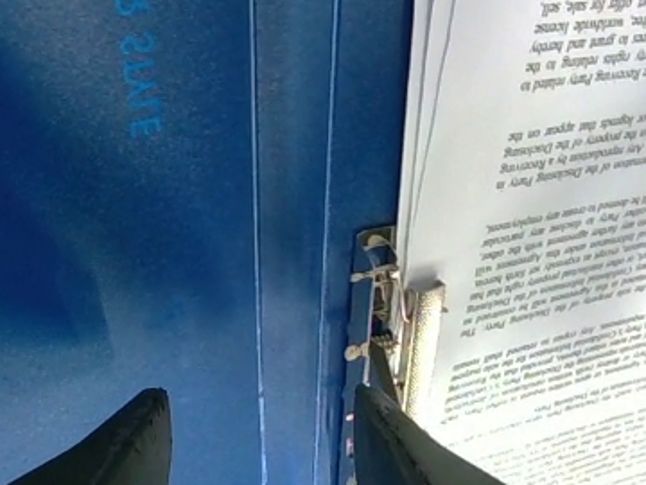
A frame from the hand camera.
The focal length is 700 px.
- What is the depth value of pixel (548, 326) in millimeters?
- 228 mm.
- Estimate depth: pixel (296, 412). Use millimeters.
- 196 mm.
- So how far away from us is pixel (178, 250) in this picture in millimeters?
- 156 mm.
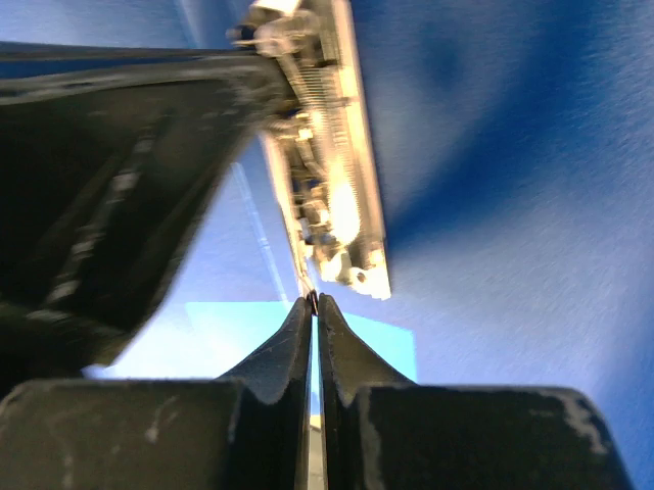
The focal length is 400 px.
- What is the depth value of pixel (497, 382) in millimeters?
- 155 mm.
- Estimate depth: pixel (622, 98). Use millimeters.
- 84 mm.
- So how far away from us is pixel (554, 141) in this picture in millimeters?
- 95 mm.
